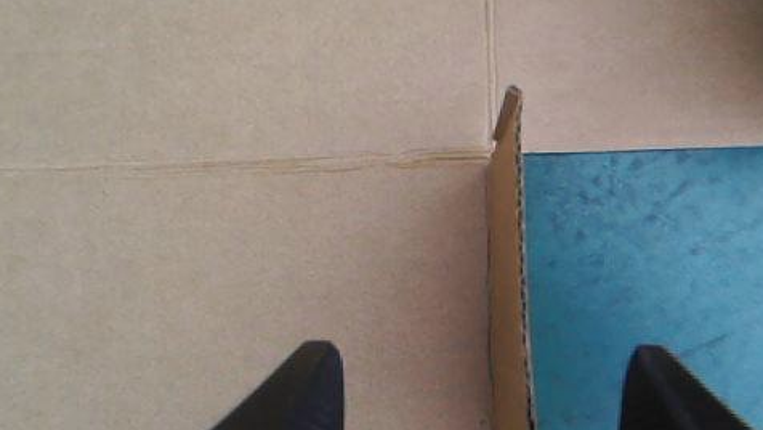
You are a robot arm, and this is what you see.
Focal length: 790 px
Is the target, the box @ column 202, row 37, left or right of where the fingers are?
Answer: left
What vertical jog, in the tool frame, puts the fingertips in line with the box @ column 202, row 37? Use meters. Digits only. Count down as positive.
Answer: -0.030
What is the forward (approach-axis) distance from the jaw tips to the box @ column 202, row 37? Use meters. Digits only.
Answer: 0.152
